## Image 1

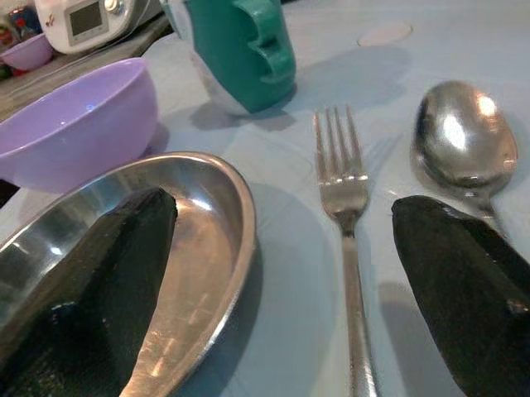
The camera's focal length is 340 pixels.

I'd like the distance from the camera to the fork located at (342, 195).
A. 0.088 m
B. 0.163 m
B
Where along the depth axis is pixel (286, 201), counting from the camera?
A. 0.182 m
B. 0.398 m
A
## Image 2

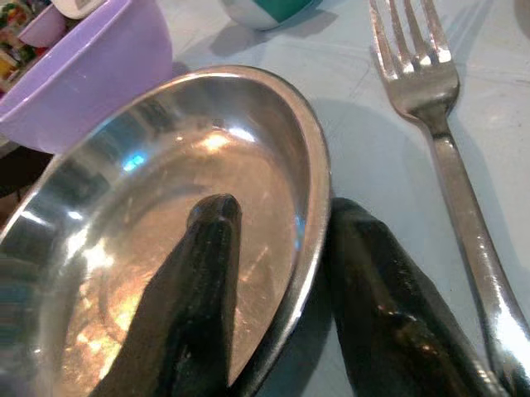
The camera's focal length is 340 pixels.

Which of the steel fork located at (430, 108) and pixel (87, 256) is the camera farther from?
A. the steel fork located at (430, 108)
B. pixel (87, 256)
B
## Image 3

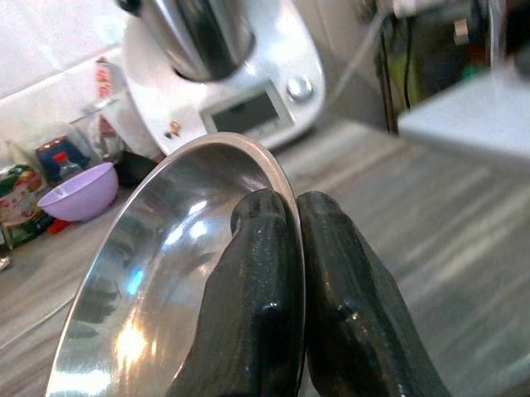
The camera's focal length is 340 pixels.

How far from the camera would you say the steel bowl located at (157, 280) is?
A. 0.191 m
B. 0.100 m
A
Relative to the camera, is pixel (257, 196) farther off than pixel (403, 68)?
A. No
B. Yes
A
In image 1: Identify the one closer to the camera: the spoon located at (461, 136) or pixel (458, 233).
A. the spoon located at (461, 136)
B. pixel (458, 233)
B
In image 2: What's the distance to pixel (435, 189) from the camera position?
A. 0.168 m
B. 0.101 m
B
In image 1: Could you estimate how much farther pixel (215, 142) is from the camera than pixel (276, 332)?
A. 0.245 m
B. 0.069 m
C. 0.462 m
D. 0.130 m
D
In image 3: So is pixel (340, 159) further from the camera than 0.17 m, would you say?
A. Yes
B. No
A
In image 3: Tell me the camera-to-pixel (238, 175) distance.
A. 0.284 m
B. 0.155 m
B
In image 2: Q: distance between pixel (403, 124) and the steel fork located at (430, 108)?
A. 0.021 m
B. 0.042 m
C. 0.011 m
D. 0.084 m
C
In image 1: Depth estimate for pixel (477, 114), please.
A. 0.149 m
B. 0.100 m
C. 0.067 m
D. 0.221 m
A
